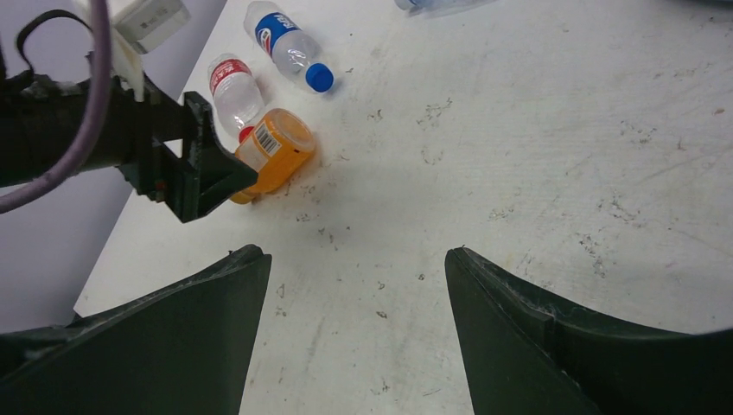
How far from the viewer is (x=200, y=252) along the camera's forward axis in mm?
486

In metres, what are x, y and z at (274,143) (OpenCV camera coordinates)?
(-0.092, -0.065, 0.385)

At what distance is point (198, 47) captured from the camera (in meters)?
0.800

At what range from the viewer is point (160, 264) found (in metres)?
0.531

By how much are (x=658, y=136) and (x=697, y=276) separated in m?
0.093

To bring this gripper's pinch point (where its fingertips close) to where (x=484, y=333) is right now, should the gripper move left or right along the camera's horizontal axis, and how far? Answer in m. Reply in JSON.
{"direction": "right", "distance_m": 0.037}

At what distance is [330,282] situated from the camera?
34.7 centimetres

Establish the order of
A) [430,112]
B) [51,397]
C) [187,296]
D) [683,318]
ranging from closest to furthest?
1. [51,397]
2. [187,296]
3. [683,318]
4. [430,112]

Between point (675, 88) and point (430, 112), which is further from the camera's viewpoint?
point (430, 112)

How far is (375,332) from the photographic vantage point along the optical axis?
0.302 metres

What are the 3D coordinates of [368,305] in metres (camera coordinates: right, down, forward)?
(0.004, 0.083, 0.315)

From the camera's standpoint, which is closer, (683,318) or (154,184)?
(683,318)

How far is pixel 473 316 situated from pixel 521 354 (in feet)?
0.112

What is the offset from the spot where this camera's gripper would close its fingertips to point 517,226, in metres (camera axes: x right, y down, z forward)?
(0.114, -0.004, 0.123)

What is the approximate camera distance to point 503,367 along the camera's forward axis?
92 mm

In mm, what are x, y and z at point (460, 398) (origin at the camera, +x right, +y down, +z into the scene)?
(64, 127, 248)

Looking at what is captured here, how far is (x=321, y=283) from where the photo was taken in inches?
13.90

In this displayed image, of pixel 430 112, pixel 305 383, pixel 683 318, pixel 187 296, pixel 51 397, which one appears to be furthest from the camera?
pixel 430 112

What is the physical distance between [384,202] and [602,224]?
17.4 centimetres

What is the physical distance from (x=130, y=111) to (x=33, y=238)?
0.550 meters

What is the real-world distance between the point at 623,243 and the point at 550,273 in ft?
0.153

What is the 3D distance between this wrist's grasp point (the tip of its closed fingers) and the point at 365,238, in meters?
0.196

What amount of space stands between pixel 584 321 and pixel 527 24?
0.339 metres

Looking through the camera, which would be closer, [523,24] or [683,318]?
[683,318]

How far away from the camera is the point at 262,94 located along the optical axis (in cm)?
55.8

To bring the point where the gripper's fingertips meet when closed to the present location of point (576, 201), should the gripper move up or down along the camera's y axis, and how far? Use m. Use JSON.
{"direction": "up", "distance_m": 0.022}

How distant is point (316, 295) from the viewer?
13.79 inches
